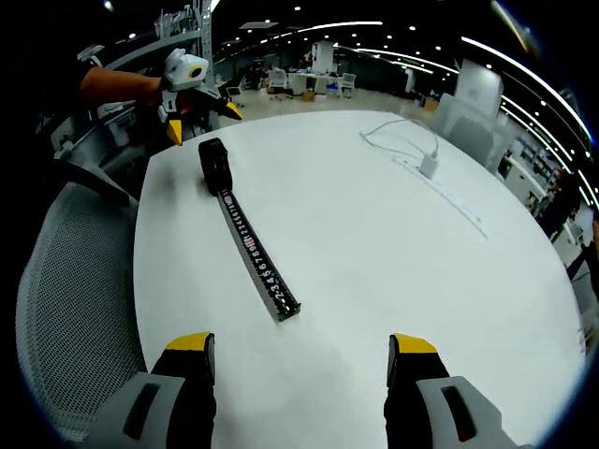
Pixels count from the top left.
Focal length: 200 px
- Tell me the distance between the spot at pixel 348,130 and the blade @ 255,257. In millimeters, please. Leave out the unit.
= 453
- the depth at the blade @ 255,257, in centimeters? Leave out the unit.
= 21.6
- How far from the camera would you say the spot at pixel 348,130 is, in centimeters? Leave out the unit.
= 48.2
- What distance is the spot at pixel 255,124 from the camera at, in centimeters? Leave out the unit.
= 51.3
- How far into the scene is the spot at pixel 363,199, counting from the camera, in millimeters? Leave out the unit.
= 295
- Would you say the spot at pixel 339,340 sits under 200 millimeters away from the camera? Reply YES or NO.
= YES
